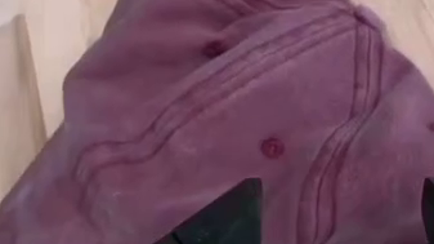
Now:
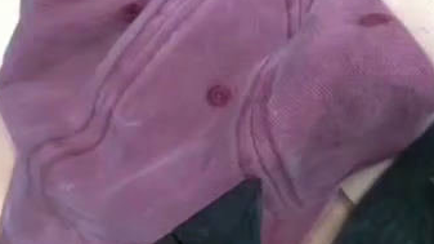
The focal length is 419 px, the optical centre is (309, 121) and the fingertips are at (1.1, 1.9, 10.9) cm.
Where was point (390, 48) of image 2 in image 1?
out of view
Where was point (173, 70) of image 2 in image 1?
[240, 113]
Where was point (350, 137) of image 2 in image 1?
[392, 224]
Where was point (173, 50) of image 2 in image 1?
[245, 96]
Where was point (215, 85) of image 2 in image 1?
[272, 138]
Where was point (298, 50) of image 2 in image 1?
[371, 135]
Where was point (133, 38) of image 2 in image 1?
[213, 73]
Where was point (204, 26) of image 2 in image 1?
[279, 83]
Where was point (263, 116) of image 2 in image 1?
[332, 185]
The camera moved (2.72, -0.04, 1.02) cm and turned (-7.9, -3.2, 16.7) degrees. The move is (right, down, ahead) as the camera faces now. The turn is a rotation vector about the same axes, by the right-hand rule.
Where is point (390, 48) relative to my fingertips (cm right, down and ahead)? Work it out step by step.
In image 1: out of view, so can't triangulate
Estimated depth ≈ 10.7 cm
Right of the camera = (x - centre x) * depth / focal length = (390 - 309) * 10.7 / 419 = 2.1 cm
Down from the camera = (y - centre y) * depth / focal length = (48 - 121) * 10.7 / 419 = -1.9 cm
From the fingertips = (right, down, depth) - fingertips = (2.1, -1.9, 10.7) - (1.1, 1.9, 10.9) = (1.0, -3.8, -0.2) cm
Between the fingers? no
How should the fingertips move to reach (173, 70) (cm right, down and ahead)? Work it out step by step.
In image 1: (240, 113)
Lens distortion: small
Without the rotation = (240, 113) rotated by (7.9, 3.2, -16.7) degrees = (255, 73)
Parallax in x = 255 - 173 = 82 px
Pixels from centre = 255 - 309 = -54 px
Depth = (focal length * move right - pixels from centre * move ahead) / parallax = (419 * 2.72 - (-54) * 1.02) / 82 = (1139.68 - (-55.08)) / 82 = 1194.76 / 82 = 14.6 cm
Right of the camera = (x - centre x) * depth / focal length = (173 - 309) * 14.6 / 419 = -4.7 cm
Down from the camera = (y - centre y) * depth / focal length = (70 - 121) * 14.6 / 419 = -1.8 cm
From the fingertips = (right, down, depth) - fingertips = (-4.7, -1.8, 14.6) - (1.1, 1.9, 10.9) = (-5.8, -3.7, 3.7) cm
Between the fingers? no
